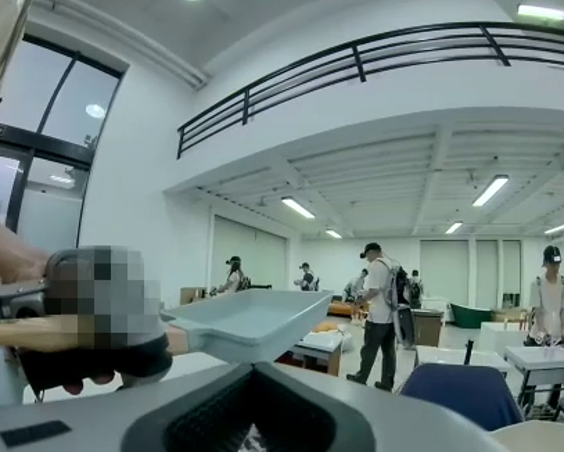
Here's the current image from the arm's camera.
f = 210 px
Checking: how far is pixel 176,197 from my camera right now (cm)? 345.1 centimeters
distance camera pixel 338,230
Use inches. 218.9 inches
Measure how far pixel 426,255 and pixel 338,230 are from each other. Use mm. 2435 millimeters
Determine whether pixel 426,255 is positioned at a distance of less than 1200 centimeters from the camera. yes
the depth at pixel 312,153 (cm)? 274.4 centimeters
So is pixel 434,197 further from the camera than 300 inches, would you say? no
